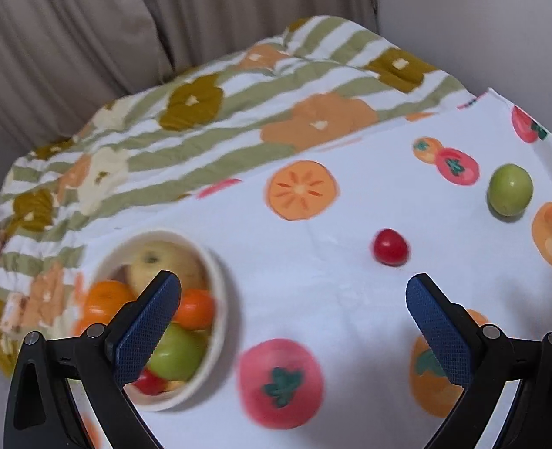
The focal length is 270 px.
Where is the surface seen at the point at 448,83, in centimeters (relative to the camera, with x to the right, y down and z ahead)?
(45.6, -36.7, 52.8)

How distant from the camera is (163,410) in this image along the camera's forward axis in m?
0.199

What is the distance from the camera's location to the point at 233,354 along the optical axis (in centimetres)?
22.2

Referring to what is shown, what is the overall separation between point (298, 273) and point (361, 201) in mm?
102

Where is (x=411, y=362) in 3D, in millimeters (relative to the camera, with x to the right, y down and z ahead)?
(108, 117, 179)

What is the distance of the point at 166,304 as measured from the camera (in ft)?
0.328

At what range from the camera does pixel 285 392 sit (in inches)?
7.65

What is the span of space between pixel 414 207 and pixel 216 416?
283 mm

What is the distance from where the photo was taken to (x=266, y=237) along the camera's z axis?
0.280 meters

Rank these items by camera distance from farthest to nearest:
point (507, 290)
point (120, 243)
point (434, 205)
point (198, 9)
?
point (198, 9) → point (120, 243) → point (434, 205) → point (507, 290)

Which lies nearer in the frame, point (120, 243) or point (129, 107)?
point (120, 243)

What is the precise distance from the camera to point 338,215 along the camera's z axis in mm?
272

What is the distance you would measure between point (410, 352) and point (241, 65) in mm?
1022

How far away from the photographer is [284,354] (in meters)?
0.213

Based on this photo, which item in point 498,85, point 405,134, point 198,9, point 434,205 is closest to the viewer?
point 434,205

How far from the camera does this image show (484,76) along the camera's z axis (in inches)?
23.69

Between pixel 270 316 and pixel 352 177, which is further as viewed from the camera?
pixel 352 177

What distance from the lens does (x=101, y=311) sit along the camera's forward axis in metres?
0.188

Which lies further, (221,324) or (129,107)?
(129,107)

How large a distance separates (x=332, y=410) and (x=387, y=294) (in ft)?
0.369

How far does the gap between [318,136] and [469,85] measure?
0.692m

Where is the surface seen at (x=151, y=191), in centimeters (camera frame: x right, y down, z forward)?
(-33.8, -8.2, 66.8)

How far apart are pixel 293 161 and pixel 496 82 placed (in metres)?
0.830
